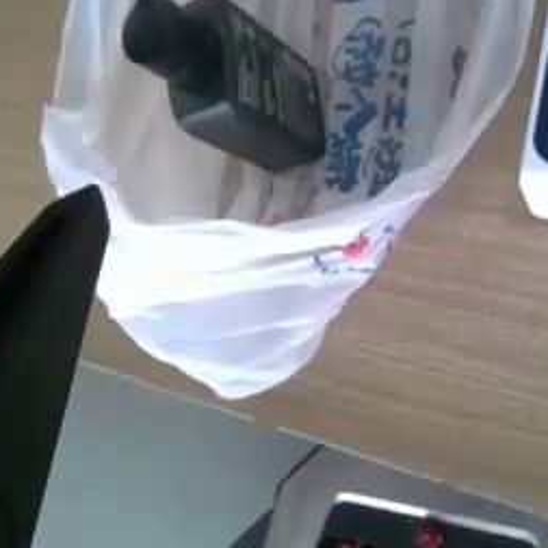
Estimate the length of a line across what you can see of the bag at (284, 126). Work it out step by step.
Real size ≈ 22.6 cm
Opposite edges: (44, 126), (484, 126)
Size in pixels = 484 − 44 = 440 px
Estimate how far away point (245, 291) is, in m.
0.349
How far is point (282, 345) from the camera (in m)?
0.357
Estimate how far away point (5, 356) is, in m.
0.085
